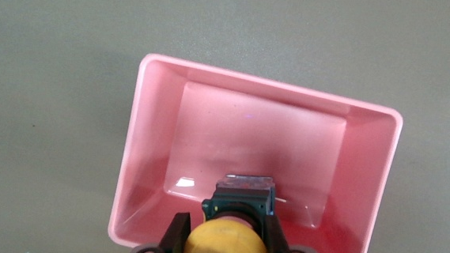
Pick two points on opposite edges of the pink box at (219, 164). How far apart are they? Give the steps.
Physical span ≈ 14.2 cm
Edge pixels: (125, 146), (380, 197)
Span in the image = √((380 - 125)² + (197 - 146)²) = 260 px
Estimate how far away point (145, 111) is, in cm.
17.3
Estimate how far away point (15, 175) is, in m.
0.244
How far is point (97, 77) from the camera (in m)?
0.235
